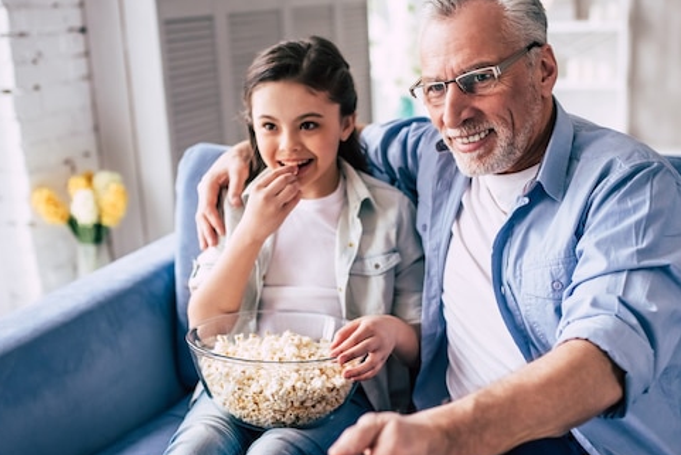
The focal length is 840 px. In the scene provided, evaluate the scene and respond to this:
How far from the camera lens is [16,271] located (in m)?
2.43

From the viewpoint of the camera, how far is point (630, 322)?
3.55 feet

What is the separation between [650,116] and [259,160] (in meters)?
4.95

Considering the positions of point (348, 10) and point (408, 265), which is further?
point (348, 10)

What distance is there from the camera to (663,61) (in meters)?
5.92

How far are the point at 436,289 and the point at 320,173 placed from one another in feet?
1.06

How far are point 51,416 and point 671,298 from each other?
1.09m

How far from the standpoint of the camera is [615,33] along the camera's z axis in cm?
590

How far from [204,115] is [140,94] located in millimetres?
280

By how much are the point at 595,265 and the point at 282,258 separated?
2.28 ft

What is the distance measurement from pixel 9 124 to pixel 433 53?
4.60 feet

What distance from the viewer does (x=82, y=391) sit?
162 cm

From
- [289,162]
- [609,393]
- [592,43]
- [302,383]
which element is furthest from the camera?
[592,43]

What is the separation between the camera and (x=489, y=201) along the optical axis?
151 centimetres

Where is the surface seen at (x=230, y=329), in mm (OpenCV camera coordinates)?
(-205, 189, 1565)

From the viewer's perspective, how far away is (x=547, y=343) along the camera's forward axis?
1354 mm

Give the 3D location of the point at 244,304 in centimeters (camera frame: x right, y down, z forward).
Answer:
(-19, 15, 166)

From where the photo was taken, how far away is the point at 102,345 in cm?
168

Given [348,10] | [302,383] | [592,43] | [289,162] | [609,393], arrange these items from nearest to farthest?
[609,393] → [302,383] → [289,162] → [348,10] → [592,43]

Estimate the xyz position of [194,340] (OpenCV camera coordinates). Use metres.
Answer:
(-0.25, 0.19, 1.44)

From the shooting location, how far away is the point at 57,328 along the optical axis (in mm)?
1604

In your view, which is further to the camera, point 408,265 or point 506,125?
point 408,265
